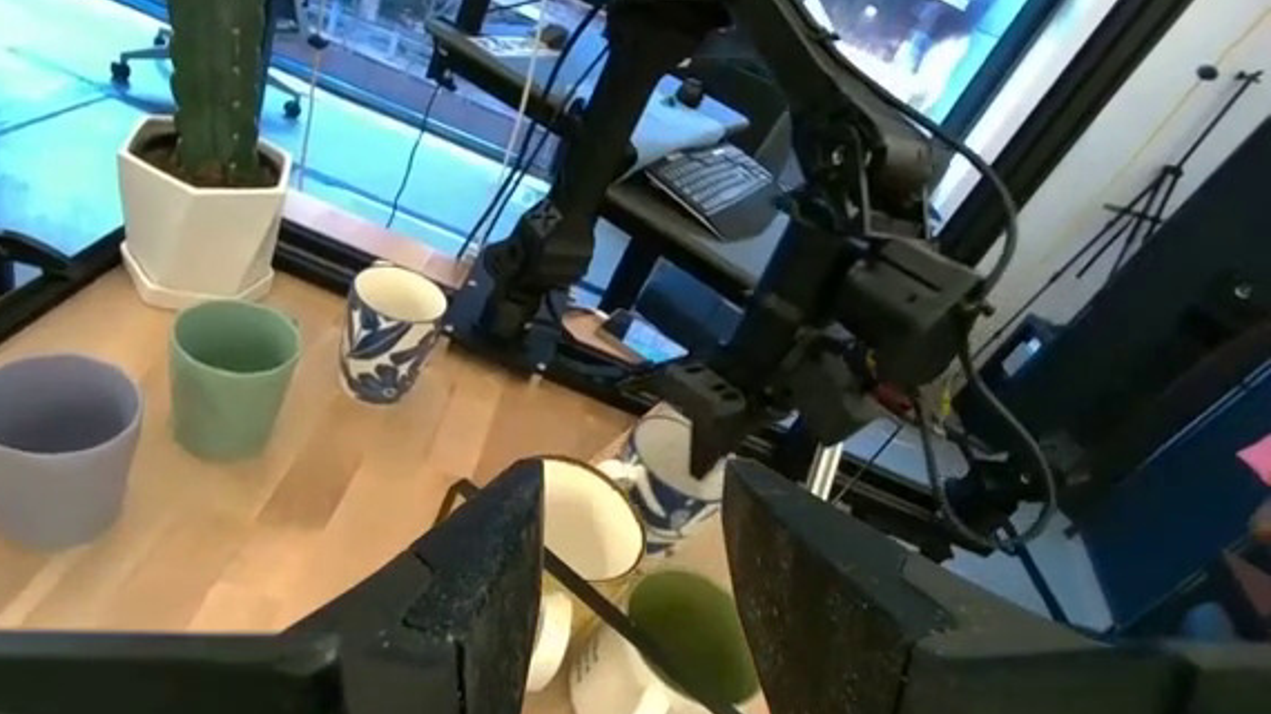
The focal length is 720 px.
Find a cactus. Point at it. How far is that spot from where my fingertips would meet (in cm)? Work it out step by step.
Where the fingertips would meet: pixel (631, 486), depth ≈ 11.0 cm
Cactus: pixel (212, 74), depth ≈ 56.9 cm
Ahead = object depth − fingertip depth = 56.9 − 11.0 = 45.9 cm
Right of the fingertips ≈ -28.9 cm
Down from the fingertips ≈ -24.5 cm
Total distance = √(ahead² + right² + down²) = √(45.9² + (-28.9)² + (-24.5)²) = 59.5 cm
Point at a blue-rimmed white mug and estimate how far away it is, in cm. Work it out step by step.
Location: (395, 297)
Edge pixels: (370, 403), (405, 271)
Span in pixels = √((405 − 370)² + (403 − 271)²) = 137 px
Real span ≈ 12.4 cm
Depth = focal length × real span ÷ span in pixels = 720 × 12.4 ÷ 137 = 65.2 cm
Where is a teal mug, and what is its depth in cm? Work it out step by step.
Location: (233, 338)
Edge pixels: (235, 302), (235, 458)
Span in pixels = 458 − 302 = 156 px
Real span ≈ 12.0 cm
Depth = focal length × real span ÷ span in pixels = 720 × 12.0 ÷ 156 = 55.4 cm
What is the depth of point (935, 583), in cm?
6.7
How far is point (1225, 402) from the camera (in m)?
2.424
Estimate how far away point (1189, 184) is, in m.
2.736
